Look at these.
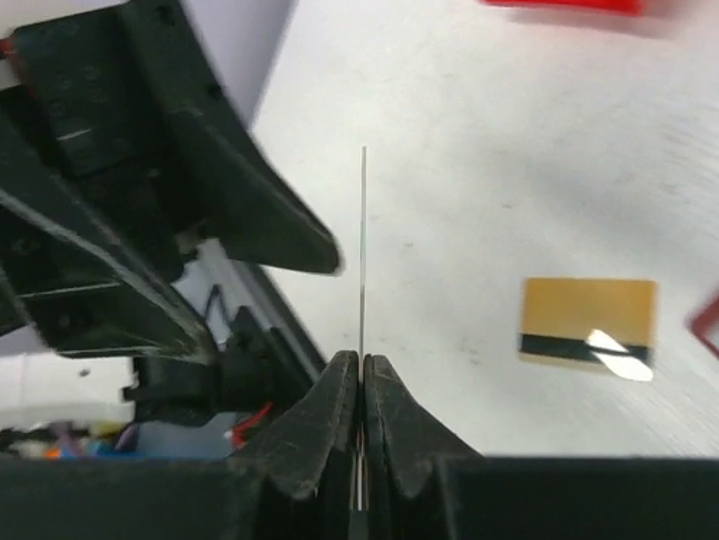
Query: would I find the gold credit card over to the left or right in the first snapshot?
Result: right
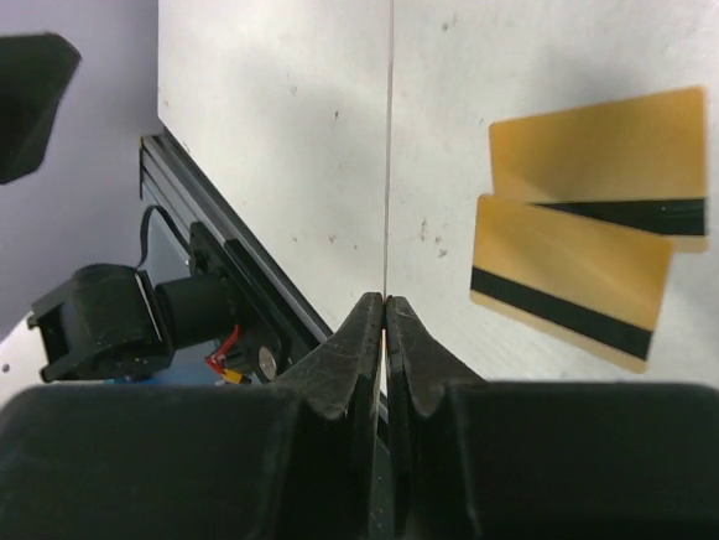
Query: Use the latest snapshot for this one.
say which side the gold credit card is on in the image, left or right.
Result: right
